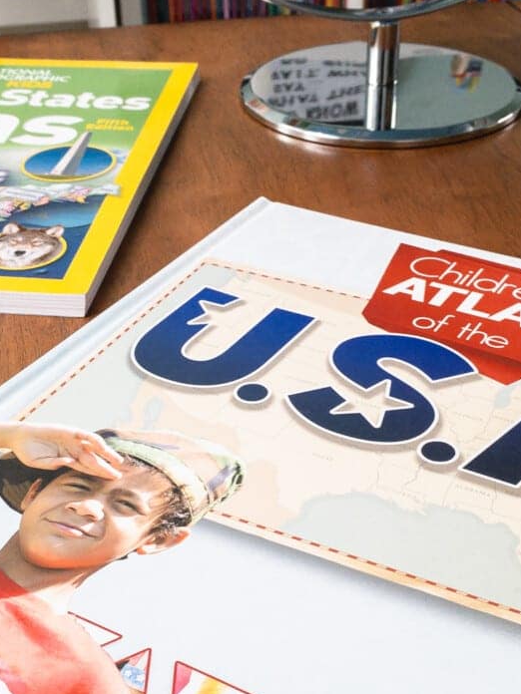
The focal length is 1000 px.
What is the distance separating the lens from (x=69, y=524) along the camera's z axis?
0.40 metres

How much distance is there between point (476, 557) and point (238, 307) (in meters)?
0.22

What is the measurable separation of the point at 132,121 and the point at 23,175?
0.40 feet

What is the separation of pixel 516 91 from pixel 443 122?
92mm

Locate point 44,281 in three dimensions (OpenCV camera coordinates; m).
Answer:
(-0.12, -0.04, 0.58)

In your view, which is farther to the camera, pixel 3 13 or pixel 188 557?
pixel 3 13

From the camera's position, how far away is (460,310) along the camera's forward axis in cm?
56

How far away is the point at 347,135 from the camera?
772mm

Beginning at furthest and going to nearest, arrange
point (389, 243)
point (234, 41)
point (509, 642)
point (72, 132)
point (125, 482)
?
point (234, 41) > point (72, 132) > point (389, 243) > point (125, 482) > point (509, 642)

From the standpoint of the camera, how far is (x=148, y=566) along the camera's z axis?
0.38 metres

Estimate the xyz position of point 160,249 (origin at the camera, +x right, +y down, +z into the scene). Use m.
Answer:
(-0.06, -0.06, 0.64)

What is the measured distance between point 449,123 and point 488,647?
53cm

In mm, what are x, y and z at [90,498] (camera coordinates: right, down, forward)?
(-71, 63, 413)

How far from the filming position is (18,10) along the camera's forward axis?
275 cm

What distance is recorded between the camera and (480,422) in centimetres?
46

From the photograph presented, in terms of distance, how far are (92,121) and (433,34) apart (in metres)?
0.38

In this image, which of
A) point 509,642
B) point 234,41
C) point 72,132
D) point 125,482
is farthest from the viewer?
point 234,41

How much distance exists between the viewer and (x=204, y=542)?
39 cm

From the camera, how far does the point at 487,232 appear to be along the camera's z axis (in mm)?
661

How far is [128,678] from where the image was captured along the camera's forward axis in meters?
0.33

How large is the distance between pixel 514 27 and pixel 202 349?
639mm

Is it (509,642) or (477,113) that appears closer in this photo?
(509,642)

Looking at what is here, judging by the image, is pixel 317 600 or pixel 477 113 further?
pixel 477 113
